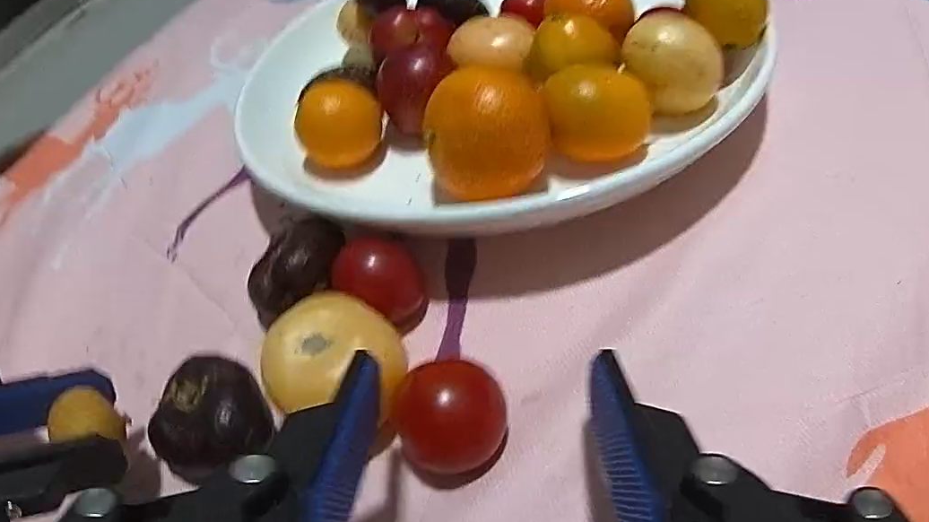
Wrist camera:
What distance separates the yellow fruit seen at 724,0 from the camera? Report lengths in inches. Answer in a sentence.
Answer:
From the lens, the yellow fruit seen at 724,0 is about 7.6 in away.
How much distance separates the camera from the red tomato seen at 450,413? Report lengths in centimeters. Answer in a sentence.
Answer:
In camera coordinates, the red tomato seen at 450,413 has a depth of 12.9 cm.
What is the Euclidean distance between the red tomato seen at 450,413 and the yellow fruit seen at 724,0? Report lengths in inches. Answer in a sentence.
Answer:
A string stretched from the red tomato seen at 450,413 to the yellow fruit seen at 724,0 would measure 7.2 in.
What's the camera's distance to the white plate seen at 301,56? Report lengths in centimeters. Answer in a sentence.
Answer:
In this image, the depth of the white plate seen at 301,56 is roughly 29.2 cm.
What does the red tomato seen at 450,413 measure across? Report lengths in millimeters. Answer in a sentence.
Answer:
To fit around the red tomato seen at 450,413, the fingers should spread 29 mm.
